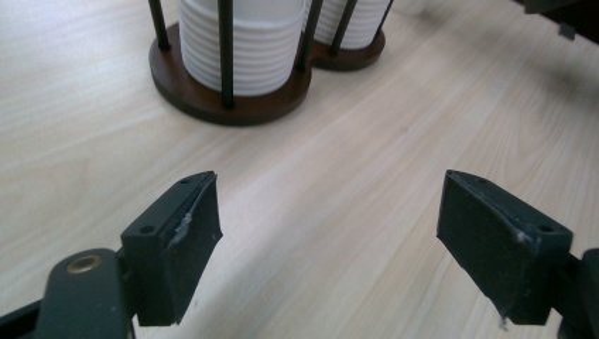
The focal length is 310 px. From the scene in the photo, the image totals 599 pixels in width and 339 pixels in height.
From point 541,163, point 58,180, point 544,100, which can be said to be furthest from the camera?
point 544,100

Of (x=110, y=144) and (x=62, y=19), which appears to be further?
(x=62, y=19)

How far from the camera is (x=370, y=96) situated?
0.24 meters

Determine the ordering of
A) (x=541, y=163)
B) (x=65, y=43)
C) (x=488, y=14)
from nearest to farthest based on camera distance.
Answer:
(x=65, y=43) < (x=541, y=163) < (x=488, y=14)

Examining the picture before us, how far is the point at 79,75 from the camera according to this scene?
0.18 m

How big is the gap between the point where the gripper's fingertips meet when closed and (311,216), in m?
0.05

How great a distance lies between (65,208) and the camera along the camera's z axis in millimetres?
137

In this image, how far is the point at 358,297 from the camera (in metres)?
0.14

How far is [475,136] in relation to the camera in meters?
0.24

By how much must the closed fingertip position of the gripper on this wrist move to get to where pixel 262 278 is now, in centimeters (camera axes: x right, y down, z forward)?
(-2.7, 4.2, 2.5)

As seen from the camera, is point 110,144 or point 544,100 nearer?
point 110,144

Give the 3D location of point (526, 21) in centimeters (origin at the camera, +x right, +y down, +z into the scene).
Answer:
(31.1, -20.3, 41.8)

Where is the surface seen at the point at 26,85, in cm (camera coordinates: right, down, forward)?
(-15.4, -4.7, 17.1)

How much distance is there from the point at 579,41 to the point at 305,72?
439 mm

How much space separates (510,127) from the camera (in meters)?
0.26

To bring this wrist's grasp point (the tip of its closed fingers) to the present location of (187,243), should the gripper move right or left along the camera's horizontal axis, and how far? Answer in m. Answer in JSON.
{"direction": "left", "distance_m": 0.037}

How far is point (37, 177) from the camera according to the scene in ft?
0.47

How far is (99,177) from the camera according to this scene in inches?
5.85

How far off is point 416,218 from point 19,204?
197mm

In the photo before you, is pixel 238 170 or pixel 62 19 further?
pixel 62 19

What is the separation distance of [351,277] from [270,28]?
13.2cm

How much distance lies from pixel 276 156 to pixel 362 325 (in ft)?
0.33

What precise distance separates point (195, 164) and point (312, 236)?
7.3 cm

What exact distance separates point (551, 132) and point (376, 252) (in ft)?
0.74

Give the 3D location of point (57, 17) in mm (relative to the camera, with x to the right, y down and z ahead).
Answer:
(-166, -104, 208)

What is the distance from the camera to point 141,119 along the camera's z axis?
0.575 ft

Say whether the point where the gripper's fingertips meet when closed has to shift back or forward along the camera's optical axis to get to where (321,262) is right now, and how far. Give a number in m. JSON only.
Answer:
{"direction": "forward", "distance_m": 0.037}
